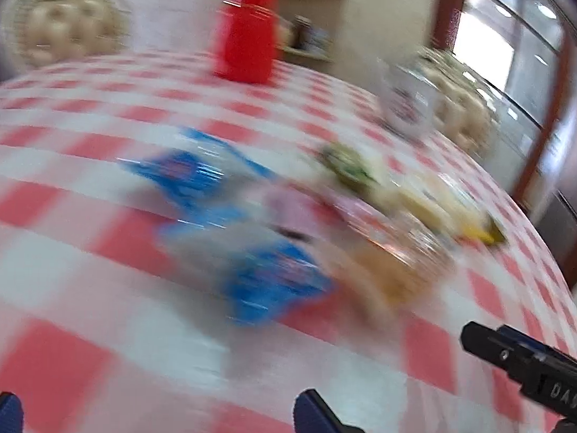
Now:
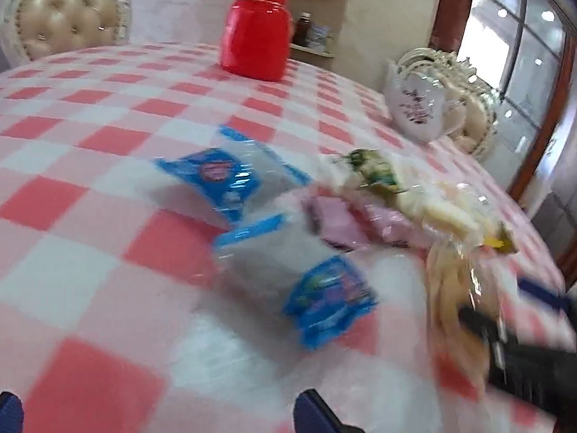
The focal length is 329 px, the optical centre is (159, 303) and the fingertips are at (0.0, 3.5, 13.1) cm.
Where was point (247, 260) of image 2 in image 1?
[201, 250]
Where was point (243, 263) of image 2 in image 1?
[196, 253]
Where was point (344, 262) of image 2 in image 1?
[294, 247]
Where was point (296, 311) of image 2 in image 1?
[240, 294]
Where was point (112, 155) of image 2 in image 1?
[94, 160]
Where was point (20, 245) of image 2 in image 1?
[3, 241]
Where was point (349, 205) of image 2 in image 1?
[319, 200]
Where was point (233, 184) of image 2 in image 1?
[196, 182]
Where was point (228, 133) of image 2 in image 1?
[197, 135]
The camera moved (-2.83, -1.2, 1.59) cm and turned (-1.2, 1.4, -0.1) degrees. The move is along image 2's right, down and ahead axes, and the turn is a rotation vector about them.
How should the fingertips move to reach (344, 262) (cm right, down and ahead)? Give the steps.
Same point in image 1: (294, 247)
Lens distortion: too large to triangulate
Depth ~ 16.1 cm
Right of the camera ~ 10.3 cm
Down from the camera ~ -2.3 cm
From the fingertips = (right, down, depth) - fingertips = (10.3, -2.3, 16.1) - (0.0, 3.5, 13.1) = (10.3, -5.8, 3.0) cm
Would the fingertips close on that exact spot? no
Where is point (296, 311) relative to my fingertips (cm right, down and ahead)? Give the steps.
Same point in image 1: (240, 294)
Lens distortion: too large to triangulate
Depth ~ 14.6 cm
Right of the camera ~ 6.5 cm
Down from the camera ~ 0.4 cm
From the fingertips = (right, down, depth) - fingertips = (6.5, 0.4, 14.6) - (0.0, 3.5, 13.1) = (6.5, -3.1, 1.5) cm
Would the fingertips close on that exact spot? no
